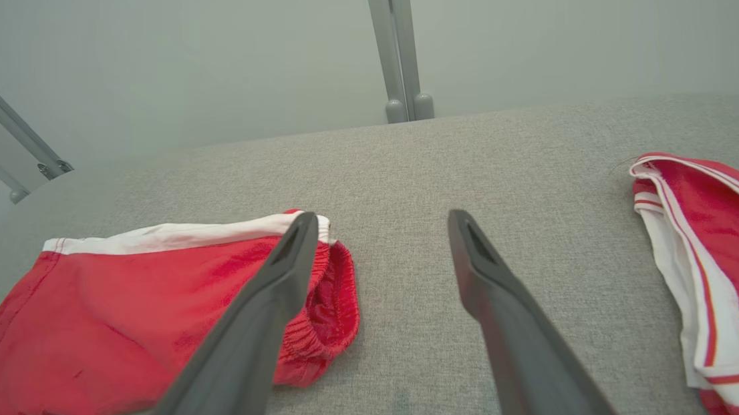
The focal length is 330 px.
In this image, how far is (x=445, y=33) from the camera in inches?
23.54

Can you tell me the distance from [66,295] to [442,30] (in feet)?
2.12

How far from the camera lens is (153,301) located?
0.22 meters

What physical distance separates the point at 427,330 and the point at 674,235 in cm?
16.2

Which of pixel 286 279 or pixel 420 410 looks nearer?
pixel 286 279

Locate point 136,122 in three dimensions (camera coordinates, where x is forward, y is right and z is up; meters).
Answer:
(0.793, -0.575, 0.210)

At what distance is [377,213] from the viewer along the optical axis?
0.28m

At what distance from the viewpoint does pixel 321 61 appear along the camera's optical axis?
652 mm

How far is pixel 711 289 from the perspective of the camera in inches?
6.53

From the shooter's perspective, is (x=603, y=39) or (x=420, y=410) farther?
(x=603, y=39)

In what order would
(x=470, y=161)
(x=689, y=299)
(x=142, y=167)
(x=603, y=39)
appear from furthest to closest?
(x=603, y=39) > (x=142, y=167) > (x=470, y=161) > (x=689, y=299)

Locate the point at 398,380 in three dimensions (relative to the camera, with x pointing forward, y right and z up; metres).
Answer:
(0.189, 0.016, -0.098)

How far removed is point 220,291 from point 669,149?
367 mm

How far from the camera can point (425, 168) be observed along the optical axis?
31.4 cm

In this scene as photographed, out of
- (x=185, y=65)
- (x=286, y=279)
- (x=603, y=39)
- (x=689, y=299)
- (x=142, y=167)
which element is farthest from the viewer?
(x=185, y=65)

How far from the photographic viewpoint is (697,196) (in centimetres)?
20.6

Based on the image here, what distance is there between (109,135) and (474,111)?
0.91 meters

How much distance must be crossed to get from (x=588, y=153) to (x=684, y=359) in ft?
0.58

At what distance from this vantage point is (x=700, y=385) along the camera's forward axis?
152 mm

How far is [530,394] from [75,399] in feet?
0.89

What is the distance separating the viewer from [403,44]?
0.62 metres

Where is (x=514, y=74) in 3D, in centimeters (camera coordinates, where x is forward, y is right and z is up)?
(63.3, 28.4, 26.2)

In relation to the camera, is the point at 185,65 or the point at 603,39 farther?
the point at 185,65
